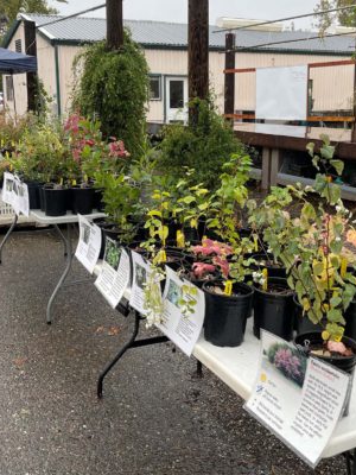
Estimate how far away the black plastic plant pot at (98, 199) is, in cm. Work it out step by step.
Edges: (98, 188), (98, 211)
Real span: about 14.3 cm
Apparent span = 211 - 188 = 23 px
Focal length: about 620 px
Depth = focal length * real span / apparent span = 620 * 14.3 / 23 = 385.5 cm
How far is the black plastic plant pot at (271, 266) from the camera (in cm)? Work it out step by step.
Edges: (251, 256), (286, 272)
Real span: about 14.4 cm
Apparent span = sqrt((286 - 251)^2 + (272 - 256)^2) = 38 px
Depth = focal length * real span / apparent span = 620 * 14.4 / 38 = 234.9 cm
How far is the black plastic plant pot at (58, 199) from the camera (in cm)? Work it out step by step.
Edges: (56, 187), (56, 216)
Real span: about 17.8 cm
Apparent span = 216 - 187 = 29 px
Depth = focal length * real span / apparent span = 620 * 17.8 / 29 = 380.6 cm
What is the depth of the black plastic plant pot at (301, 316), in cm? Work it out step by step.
Edges: (295, 298), (320, 330)
Real span: about 13.1 cm
Apparent span = sqrt((320 - 295)^2 + (330 - 298)^2) = 41 px
Depth = focal length * real span / apparent span = 620 * 13.1 / 41 = 198.1 cm
